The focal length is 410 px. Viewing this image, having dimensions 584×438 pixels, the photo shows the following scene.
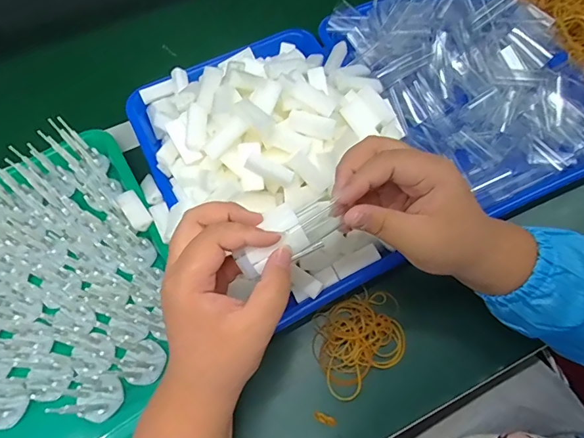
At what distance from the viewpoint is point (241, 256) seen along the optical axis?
30.2 cm

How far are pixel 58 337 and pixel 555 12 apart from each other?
2.179 feet

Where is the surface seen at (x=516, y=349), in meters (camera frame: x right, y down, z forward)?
(0.204, 0.118, 0.370)

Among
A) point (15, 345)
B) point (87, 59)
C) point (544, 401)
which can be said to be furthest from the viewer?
point (87, 59)

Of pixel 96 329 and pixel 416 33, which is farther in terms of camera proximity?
pixel 416 33

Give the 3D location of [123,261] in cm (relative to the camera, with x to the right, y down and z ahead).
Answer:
(-16.9, 4.2, 42.3)

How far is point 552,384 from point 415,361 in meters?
0.208

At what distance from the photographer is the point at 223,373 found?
29.0 centimetres

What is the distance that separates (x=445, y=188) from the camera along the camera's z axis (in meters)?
0.294

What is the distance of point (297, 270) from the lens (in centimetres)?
38.6

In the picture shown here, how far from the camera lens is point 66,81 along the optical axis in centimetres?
66.6

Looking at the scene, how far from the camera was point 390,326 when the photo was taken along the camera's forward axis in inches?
15.54

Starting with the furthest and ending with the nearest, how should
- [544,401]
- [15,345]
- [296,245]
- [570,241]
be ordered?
[544,401], [15,345], [570,241], [296,245]

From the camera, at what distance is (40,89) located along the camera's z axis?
2.156 ft

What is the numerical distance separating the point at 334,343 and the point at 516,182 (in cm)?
26.0

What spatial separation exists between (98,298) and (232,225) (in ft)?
0.667

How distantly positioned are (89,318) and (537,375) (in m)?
0.502

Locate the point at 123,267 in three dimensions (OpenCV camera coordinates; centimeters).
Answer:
(-16.7, 4.8, 42.2)

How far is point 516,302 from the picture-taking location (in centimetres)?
32.9

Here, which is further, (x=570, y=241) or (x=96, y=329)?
(x=96, y=329)

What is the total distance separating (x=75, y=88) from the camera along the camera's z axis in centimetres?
67.2

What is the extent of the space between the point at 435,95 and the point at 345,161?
0.736 ft
